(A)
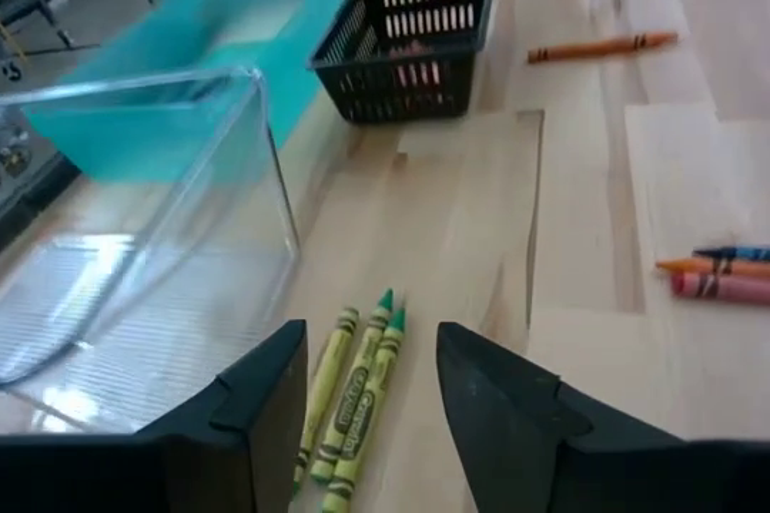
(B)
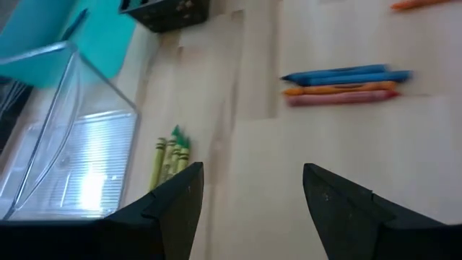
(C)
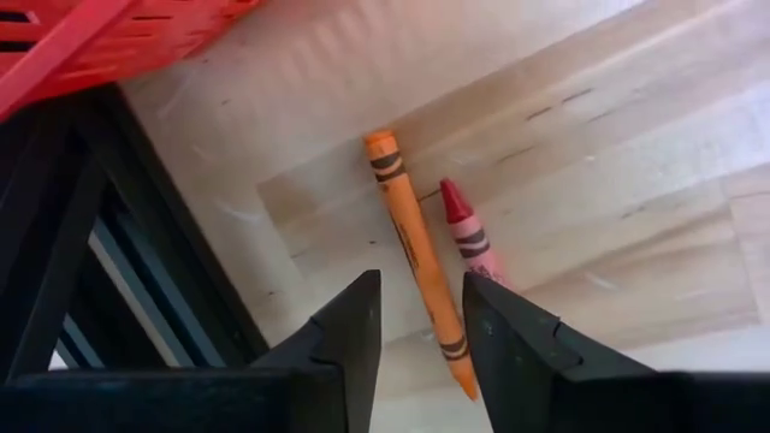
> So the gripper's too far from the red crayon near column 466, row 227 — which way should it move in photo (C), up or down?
Up.
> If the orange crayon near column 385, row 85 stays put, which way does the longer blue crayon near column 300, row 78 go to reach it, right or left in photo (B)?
Right.
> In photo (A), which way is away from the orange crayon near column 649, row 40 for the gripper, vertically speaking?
Down.
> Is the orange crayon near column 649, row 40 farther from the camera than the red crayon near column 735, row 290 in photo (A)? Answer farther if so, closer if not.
Farther.
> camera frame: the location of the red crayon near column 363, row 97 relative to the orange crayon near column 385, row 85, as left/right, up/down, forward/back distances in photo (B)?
Left: 17 millimeters, down: 9 millimeters and forward: 4 millimeters.
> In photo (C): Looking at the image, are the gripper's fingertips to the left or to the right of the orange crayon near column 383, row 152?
Right.
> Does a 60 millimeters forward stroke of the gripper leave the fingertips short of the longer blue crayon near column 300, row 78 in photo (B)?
Yes.
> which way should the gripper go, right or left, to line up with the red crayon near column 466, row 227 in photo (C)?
Right.
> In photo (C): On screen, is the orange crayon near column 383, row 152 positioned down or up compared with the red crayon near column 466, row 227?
Up.
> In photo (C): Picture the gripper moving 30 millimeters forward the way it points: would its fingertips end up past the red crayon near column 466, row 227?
Yes.
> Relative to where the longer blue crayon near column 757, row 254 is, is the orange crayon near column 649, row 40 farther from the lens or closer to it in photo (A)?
Farther.
